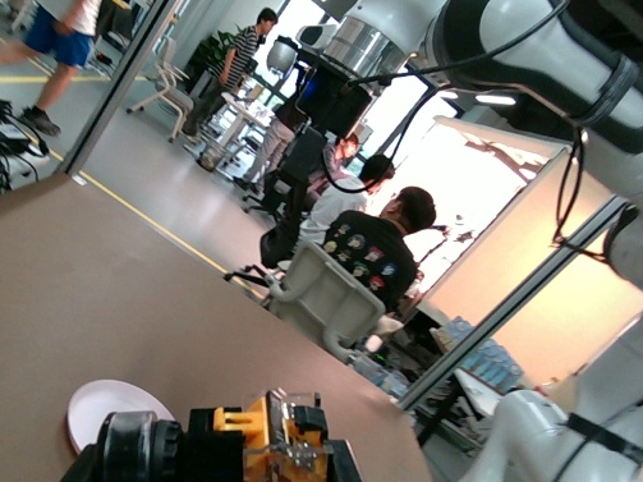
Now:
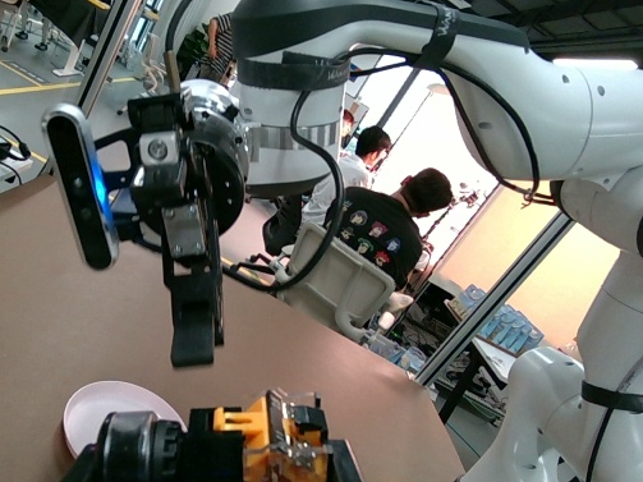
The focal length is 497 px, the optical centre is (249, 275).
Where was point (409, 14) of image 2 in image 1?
moved
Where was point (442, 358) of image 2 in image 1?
[426, 386]
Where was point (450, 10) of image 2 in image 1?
moved
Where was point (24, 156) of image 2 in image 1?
[43, 153]
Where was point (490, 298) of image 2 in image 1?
[477, 331]
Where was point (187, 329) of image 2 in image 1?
moved
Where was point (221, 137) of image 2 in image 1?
moved
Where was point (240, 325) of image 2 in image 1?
[236, 336]
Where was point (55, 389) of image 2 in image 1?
[61, 383]
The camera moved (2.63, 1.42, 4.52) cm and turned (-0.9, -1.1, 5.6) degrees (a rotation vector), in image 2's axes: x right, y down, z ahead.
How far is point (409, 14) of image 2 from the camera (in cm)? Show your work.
Same point in image 1: it moved, so can't triangulate
Depth by eye ≈ 38.3 cm
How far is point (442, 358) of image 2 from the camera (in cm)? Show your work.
Same point in image 1: (426, 386)
Lens distortion: small
With the camera's turn undone = (426, 386) rotated by (0.9, 1.1, -5.6) degrees = (446, 360)
Disparity in x = 446 - 442 = 4 px, too small to triangulate
Depth by eye ≈ 153.1 cm
